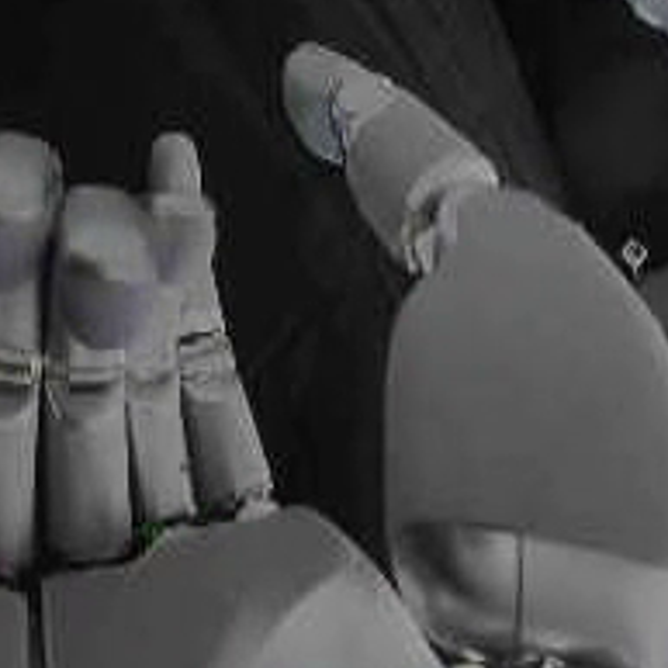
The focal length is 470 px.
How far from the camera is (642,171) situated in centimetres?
261.9

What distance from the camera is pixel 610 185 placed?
2.762 meters

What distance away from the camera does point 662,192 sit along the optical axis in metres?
2.619

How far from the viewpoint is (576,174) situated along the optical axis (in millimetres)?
2825

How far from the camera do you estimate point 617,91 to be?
8.095ft

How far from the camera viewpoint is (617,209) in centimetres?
281.3
